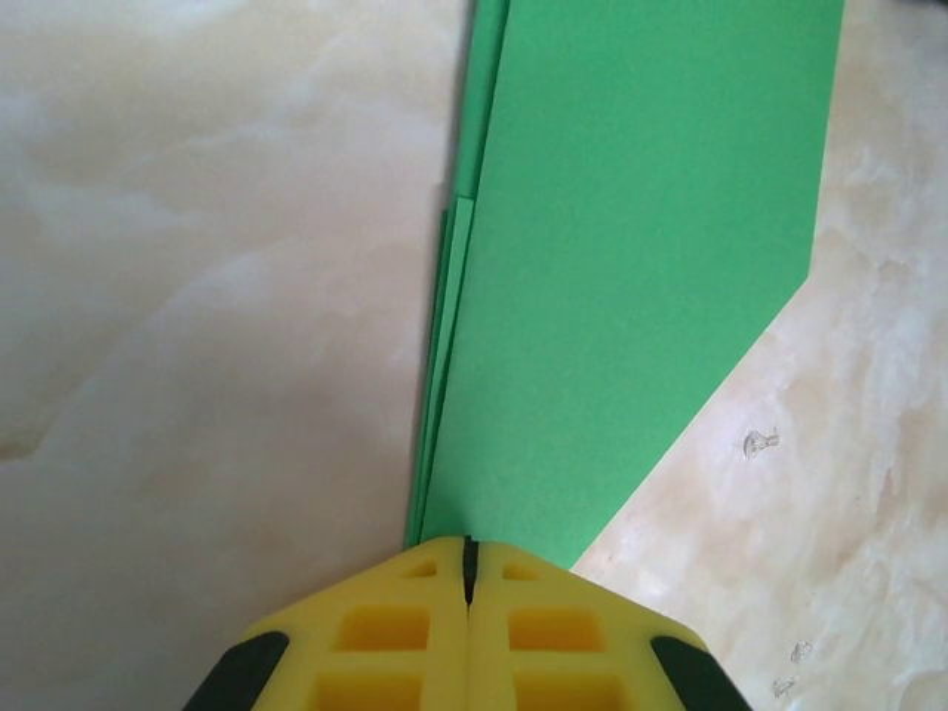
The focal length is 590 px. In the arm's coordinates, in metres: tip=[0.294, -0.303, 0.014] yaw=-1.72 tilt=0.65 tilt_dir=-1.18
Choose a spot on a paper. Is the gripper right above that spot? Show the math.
Paper: pixel (622, 267)
Where the gripper would land: (460, 566)
Gap right in the image: about 0.032 m
Gap up in the image: about 0.048 m
Image right, in the arm's axes = (cos(yaw), sin(yaw)) = (cos(-1.72), sin(-1.72)) = (-0.149, -0.989)
Image up, in the arm's axes = (-sin(yaw), cos(yaw)) = (0.989, -0.149)
Move = gap right * image right + gap up * image up = 0.032 * (-0.149, -0.989) + 0.048 * (0.989, -0.149) = (0.043, -0.039) m
Goal = tip + move = (0.294, -0.303) + (0.043, -0.039) = (0.337, -0.342) m
Distance to move = sqrt(0.043^2 + (-0.039)^2) = 0.058 m
Lined up (within 0.02 m)? 0.058 >= 0.02, so no
